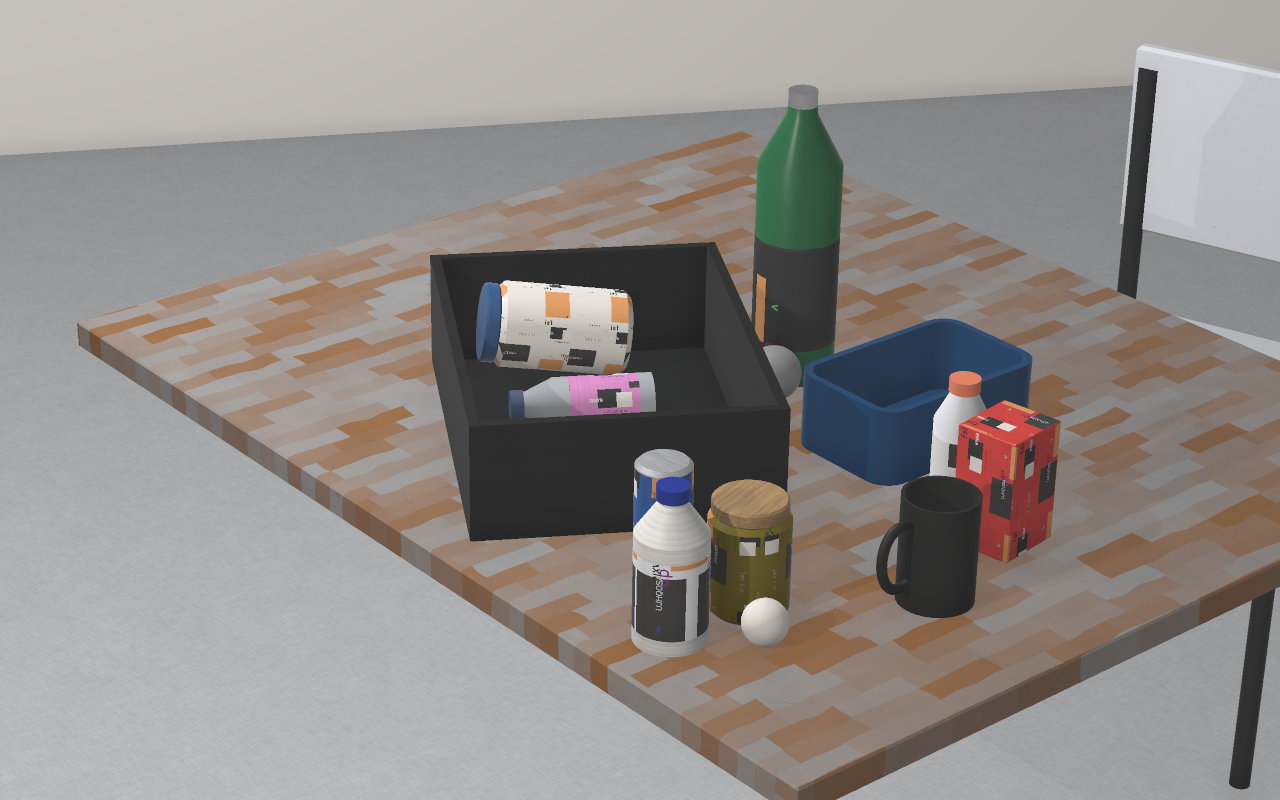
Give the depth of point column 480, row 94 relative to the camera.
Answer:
Approximately 6.02 metres.
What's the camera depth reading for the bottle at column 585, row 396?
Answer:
The depth is 2.88 metres.
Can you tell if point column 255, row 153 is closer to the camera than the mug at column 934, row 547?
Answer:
no
